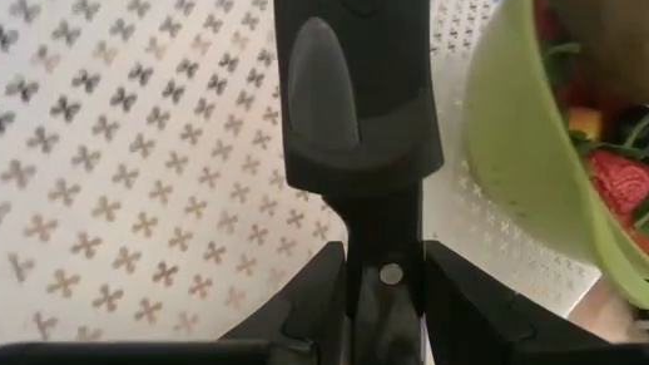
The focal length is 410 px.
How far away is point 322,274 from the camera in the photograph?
83 mm

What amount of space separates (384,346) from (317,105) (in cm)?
5.7

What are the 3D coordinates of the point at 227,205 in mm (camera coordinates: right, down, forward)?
(-33, 8, 140)

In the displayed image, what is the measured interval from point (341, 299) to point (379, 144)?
0.03m

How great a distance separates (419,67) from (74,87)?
10.5 centimetres

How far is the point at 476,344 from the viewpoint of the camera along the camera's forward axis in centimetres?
6.7

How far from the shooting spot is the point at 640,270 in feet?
0.41

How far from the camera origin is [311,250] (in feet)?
0.49

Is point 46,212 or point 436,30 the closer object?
point 46,212

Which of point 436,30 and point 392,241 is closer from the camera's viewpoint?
point 392,241

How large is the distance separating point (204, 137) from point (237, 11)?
0.187ft

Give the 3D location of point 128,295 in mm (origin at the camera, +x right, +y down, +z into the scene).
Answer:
(-55, 32, 118)

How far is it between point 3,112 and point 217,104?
0.197 feet

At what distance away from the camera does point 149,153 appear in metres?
0.13

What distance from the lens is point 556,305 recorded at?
21.0 centimetres

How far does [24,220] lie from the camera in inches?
4.38

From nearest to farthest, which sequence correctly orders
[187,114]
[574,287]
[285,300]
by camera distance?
[285,300] → [187,114] → [574,287]

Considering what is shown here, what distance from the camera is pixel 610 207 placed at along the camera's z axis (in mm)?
143

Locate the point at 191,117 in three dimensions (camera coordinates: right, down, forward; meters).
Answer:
(-0.046, -0.022, 0.143)

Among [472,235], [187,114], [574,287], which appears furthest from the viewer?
[574,287]

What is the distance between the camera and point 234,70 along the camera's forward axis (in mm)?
157

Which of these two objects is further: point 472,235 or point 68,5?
point 472,235
